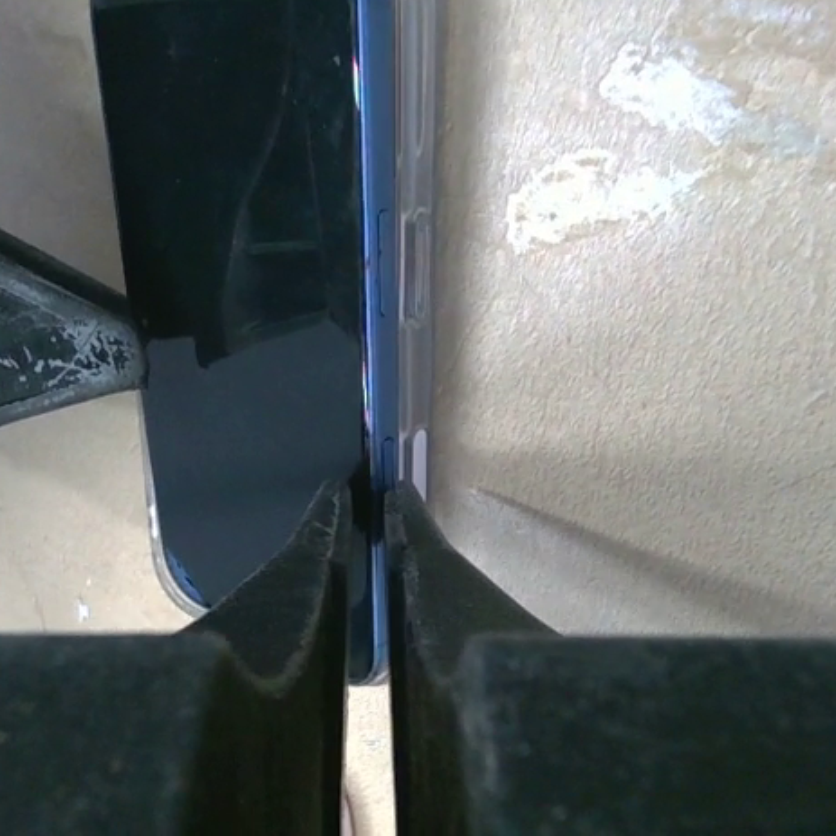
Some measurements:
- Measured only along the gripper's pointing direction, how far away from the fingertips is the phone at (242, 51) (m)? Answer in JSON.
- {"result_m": 0.057}
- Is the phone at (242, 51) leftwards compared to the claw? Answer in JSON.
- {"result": true}
